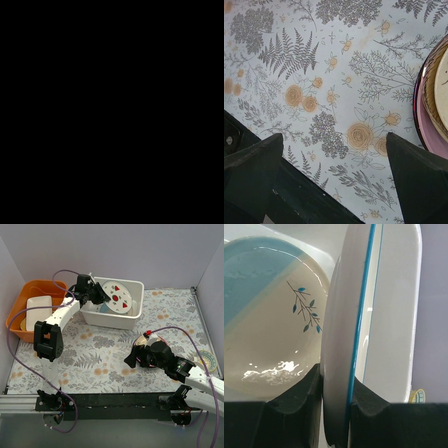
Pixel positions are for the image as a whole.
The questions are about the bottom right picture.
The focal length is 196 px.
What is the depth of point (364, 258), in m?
0.09
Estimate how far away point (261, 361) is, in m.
0.25
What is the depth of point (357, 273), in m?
0.09
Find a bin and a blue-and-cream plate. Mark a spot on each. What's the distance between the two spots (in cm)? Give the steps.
Bin: pixel (397, 298), depth ≈ 28.0 cm
Blue-and-cream plate: pixel (252, 319), depth ≈ 24.2 cm
Difference in the image plane ≈ 19.6 cm
Depth difference = 28.0 − 24.2 = 3.8 cm
Distance = √(difference in the image plane² + depth difference²) = √(19.6² + 3.8²) = 20.0 cm
